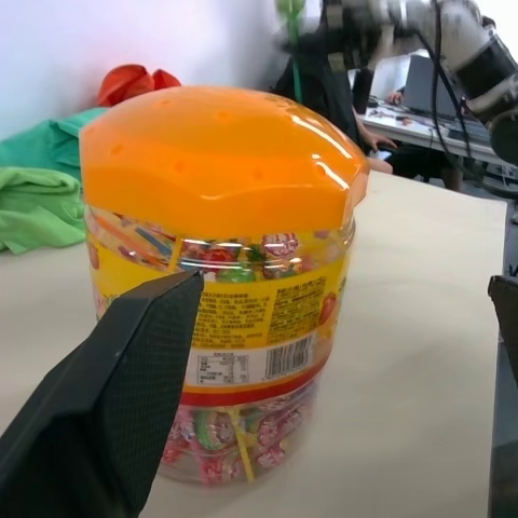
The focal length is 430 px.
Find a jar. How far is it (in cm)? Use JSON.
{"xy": [222, 217], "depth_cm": 15.3}
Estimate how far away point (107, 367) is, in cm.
6.1
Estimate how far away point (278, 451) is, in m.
0.249
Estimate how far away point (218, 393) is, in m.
0.198
